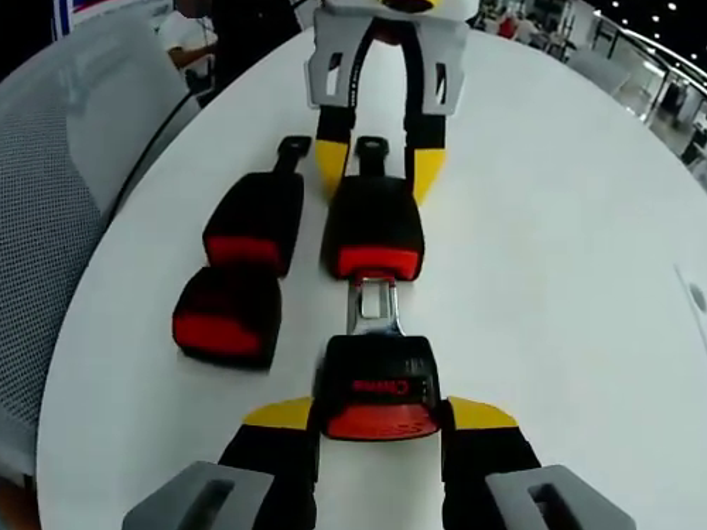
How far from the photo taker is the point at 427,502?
104 millimetres

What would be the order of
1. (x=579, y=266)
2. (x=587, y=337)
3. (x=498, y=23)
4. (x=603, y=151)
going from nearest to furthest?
(x=587, y=337), (x=579, y=266), (x=603, y=151), (x=498, y=23)

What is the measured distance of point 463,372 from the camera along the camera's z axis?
14.4cm

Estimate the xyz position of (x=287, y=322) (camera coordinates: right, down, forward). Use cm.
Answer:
(-3.6, 3.2, 15.9)

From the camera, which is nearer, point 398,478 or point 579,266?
point 398,478

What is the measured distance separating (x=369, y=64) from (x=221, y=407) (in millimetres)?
537

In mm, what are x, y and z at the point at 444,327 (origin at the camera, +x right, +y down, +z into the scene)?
(51, 35, 160)

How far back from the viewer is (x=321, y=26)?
13.5 cm

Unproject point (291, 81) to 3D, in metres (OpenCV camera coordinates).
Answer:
(-0.095, -0.269, 0.375)

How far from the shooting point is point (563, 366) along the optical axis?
5.58 inches

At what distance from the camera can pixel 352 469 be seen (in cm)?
11.5

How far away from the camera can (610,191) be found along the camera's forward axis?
25.9 centimetres

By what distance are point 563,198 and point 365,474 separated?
287mm

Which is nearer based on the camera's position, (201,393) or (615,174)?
(201,393)

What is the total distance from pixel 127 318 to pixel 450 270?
0.213m

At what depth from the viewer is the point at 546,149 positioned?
298 millimetres

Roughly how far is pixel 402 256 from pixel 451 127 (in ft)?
0.734

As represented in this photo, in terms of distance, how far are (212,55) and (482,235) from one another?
1.761m

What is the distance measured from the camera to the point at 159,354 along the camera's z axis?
0.142 meters

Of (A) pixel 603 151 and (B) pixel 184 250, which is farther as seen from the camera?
(A) pixel 603 151

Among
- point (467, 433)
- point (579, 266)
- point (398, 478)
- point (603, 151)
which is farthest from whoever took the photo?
point (603, 151)

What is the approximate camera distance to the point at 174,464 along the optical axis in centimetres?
10.7

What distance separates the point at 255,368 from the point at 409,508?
10.3 cm
